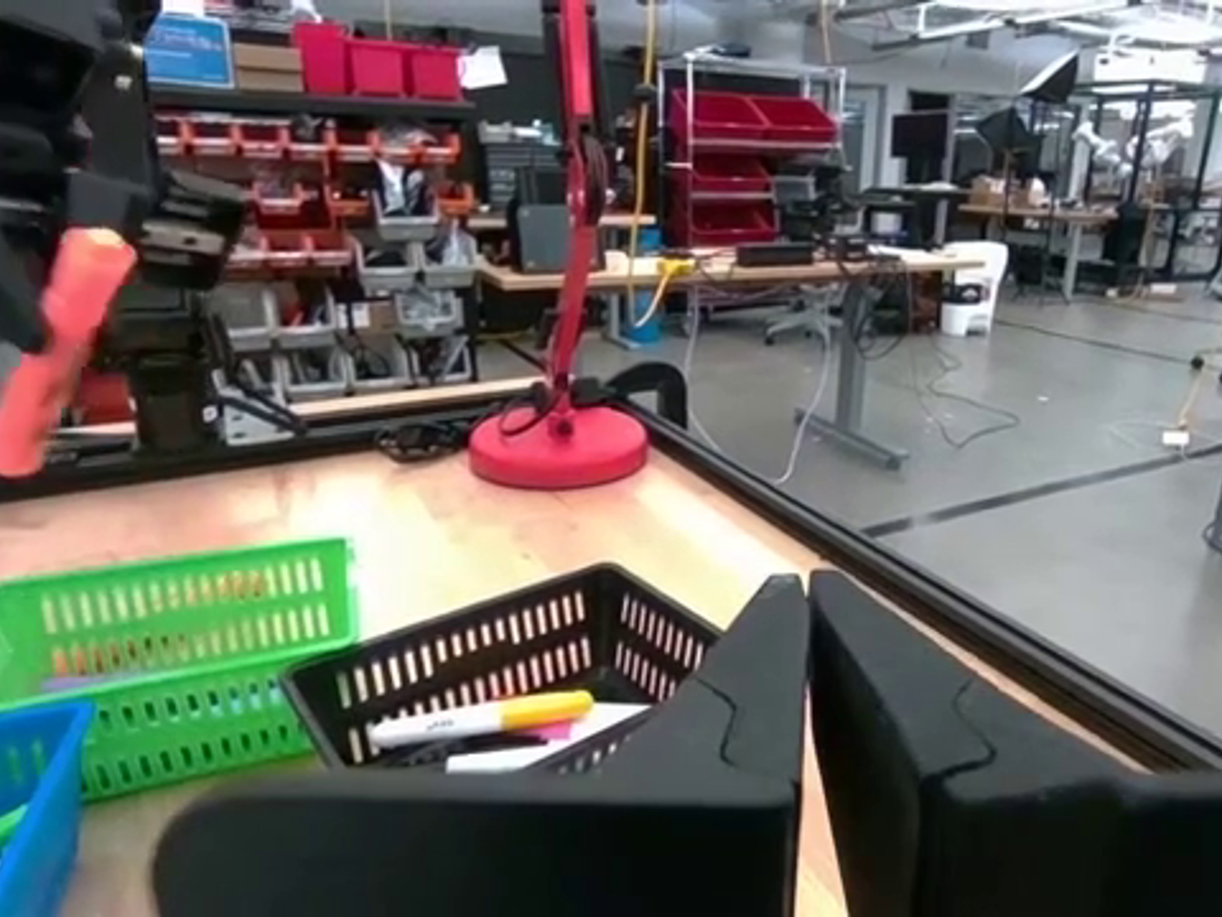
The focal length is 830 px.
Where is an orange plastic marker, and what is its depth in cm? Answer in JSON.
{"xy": [92, 266], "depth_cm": 27.7}
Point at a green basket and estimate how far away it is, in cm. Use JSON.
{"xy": [184, 627], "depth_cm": 39.6}
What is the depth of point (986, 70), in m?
5.142
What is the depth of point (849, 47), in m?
5.072
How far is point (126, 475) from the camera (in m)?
0.620
